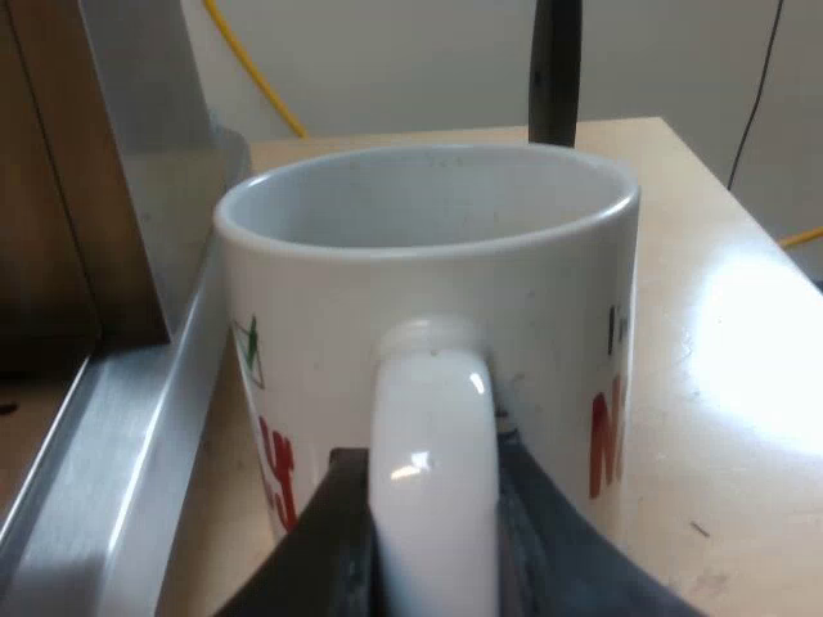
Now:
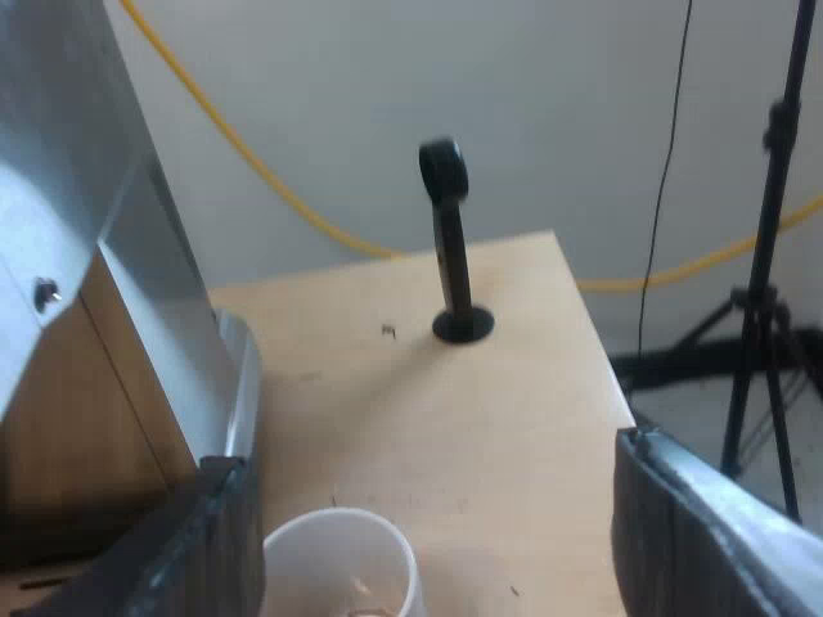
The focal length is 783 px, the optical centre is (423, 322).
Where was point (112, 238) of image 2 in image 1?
out of view
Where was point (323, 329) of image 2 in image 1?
hidden
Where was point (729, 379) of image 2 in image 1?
hidden
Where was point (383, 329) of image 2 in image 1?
hidden
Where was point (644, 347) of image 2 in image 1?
hidden
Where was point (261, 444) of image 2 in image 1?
hidden
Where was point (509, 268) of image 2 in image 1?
[606, 149]
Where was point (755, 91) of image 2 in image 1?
out of view
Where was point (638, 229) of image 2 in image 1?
hidden
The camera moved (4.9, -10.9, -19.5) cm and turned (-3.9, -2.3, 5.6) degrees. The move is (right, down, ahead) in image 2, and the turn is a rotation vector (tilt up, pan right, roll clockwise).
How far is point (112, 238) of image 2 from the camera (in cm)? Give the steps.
Same point in image 1: out of view, so can't triangulate
Depth by eye: about 36.9 cm
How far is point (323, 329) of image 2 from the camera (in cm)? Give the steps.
Same point in image 1: hidden, so can't triangulate
Depth by eye: about 65.1 cm
